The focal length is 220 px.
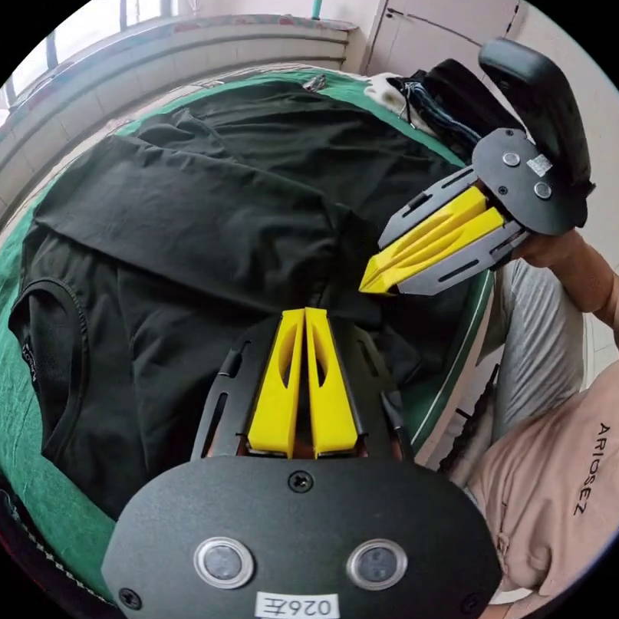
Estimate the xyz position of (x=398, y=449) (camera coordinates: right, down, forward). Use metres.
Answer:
(0.030, 0.046, 0.059)

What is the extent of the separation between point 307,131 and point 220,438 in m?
0.425

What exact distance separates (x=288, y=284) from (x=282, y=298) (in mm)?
15

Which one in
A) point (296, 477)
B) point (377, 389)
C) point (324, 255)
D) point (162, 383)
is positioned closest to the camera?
point (296, 477)

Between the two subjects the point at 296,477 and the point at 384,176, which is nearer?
the point at 296,477

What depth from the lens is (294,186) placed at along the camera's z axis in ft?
0.736

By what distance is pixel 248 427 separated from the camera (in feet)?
0.210

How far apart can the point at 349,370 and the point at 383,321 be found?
0.401ft

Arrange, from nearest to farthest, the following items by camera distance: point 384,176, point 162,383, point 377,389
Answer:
point 377,389, point 162,383, point 384,176

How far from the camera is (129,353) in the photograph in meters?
0.157

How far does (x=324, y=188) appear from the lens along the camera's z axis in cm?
25.8

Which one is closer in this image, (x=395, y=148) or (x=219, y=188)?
(x=219, y=188)

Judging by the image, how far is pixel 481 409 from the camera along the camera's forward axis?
35.3cm

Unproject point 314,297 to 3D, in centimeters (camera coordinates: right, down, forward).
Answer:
(0.5, -1.1, 19.0)

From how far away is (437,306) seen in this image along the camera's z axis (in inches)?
8.77

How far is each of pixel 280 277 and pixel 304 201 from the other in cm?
9.5

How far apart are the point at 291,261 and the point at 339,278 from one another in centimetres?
4.7

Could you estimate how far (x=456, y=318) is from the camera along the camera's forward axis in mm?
224

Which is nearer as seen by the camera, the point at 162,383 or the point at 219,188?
the point at 162,383

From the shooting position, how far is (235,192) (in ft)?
0.736

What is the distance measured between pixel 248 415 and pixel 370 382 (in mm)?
48

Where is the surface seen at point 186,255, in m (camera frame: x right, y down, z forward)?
(-0.124, -0.056, 0.196)

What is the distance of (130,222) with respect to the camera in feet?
0.658
